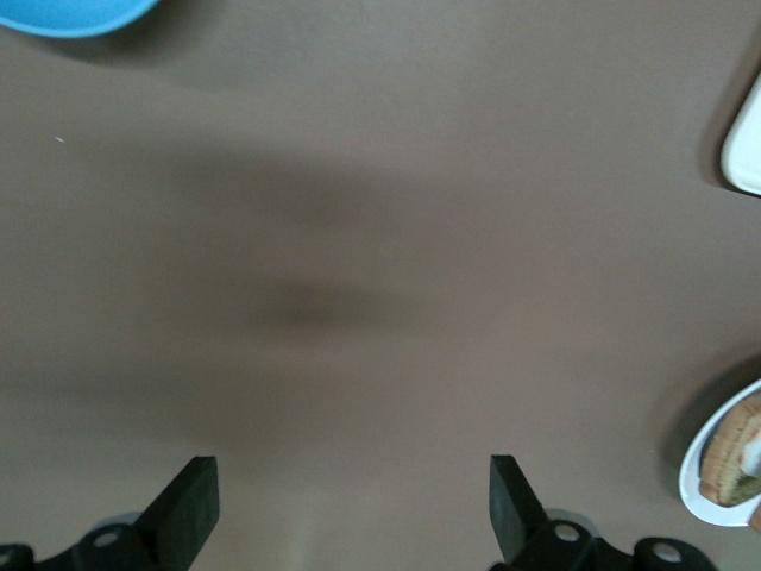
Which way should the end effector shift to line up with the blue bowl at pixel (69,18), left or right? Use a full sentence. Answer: To bring the tool in line with the blue bowl at pixel (69,18), nudge it left.
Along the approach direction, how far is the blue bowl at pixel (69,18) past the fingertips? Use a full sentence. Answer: Along the tool axis, the blue bowl at pixel (69,18) sits beyond the tool tip by 7.9 cm.
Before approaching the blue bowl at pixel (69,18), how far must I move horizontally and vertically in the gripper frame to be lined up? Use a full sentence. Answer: In the gripper frame, pointing the fingers straight at the blue bowl at pixel (69,18) calls for a shift of 14.6 cm left and 19.1 cm up.
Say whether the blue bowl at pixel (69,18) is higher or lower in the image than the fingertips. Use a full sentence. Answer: In the image, the blue bowl at pixel (69,18) appears higher than the fingertips.
